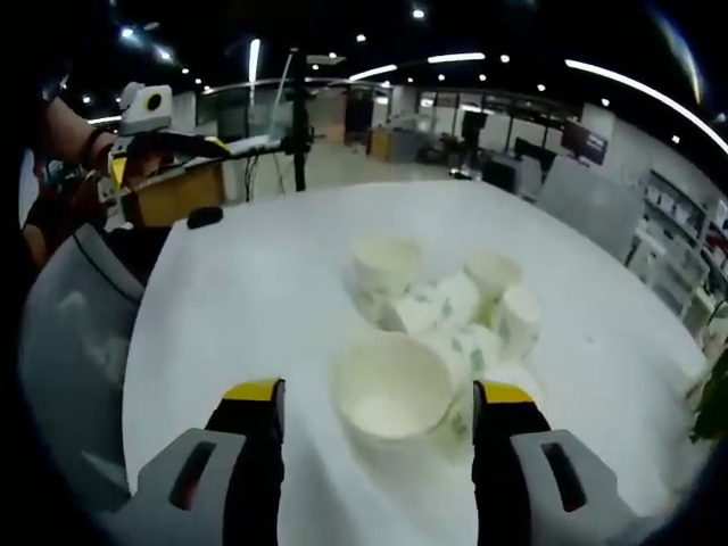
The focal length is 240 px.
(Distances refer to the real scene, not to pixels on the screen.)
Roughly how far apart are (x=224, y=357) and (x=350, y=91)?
653.8cm

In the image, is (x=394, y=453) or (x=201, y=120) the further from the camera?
(x=201, y=120)

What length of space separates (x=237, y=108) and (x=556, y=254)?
21.723 feet

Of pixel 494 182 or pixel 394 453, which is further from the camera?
pixel 494 182

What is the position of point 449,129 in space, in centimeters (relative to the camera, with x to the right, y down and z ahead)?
(176.9, -353.3, 478.9)

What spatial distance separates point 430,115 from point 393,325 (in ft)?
19.864

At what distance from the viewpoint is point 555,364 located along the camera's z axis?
0.225 m

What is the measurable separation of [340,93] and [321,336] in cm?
657.1

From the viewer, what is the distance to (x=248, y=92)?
3.970 meters

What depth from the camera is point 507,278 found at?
224 mm

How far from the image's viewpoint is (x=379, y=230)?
46.2 centimetres

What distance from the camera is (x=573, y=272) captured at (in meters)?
0.412

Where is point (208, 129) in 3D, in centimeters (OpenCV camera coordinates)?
(-409.9, -362.7, 399.8)

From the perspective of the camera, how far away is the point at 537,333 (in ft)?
0.597

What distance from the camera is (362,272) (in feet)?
0.805

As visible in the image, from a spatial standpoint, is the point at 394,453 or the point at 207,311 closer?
the point at 394,453

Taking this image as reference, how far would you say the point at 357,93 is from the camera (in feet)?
15.589
